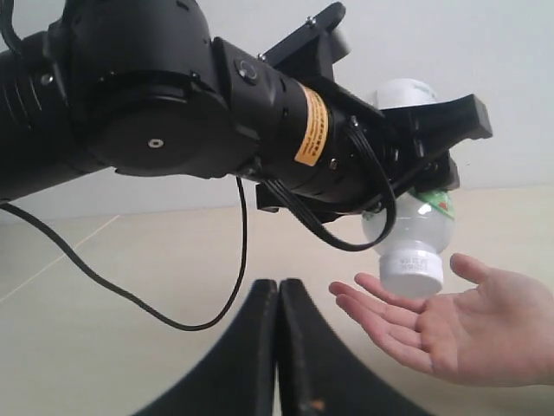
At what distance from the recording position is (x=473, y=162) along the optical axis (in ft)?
2.191

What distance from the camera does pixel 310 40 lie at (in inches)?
9.69

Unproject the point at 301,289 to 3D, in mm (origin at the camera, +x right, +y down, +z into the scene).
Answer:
(7, 25, 109)

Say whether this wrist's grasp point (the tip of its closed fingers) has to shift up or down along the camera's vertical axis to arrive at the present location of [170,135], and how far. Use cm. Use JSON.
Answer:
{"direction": "up", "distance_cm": 5.6}

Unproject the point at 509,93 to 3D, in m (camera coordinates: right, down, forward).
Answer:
(0.326, -0.137, 0.601)

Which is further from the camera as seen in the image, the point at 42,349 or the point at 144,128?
the point at 42,349

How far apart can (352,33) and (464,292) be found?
436 mm

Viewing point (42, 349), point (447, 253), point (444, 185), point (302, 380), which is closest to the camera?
point (302, 380)

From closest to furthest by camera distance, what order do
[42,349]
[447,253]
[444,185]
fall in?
1. [444,185]
2. [447,253]
3. [42,349]

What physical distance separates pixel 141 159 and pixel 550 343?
0.905ft

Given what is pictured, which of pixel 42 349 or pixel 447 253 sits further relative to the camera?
pixel 42 349

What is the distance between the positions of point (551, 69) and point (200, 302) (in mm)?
578

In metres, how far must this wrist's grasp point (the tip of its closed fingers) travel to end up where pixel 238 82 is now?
0.108

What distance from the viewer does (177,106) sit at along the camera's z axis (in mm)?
171

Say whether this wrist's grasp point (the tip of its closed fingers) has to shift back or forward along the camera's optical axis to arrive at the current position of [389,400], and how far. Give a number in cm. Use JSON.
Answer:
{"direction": "back", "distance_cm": 5.6}

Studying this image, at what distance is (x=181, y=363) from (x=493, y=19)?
23.39 inches

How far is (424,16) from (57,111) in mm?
551

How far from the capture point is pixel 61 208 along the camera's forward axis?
3.797 feet

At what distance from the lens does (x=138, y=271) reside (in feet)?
2.540

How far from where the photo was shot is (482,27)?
57.4cm

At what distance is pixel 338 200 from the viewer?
0.889 ft

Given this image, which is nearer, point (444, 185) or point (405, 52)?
point (444, 185)

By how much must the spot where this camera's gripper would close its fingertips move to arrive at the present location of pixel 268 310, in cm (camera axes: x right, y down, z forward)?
(-0.1, -0.5, -2.4)

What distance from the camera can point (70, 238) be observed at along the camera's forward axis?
3.371 ft

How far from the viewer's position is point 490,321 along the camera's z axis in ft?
1.022

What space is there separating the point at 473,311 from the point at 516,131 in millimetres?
398

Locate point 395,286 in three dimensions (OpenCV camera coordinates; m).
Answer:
(0.081, 0.065, 0.292)
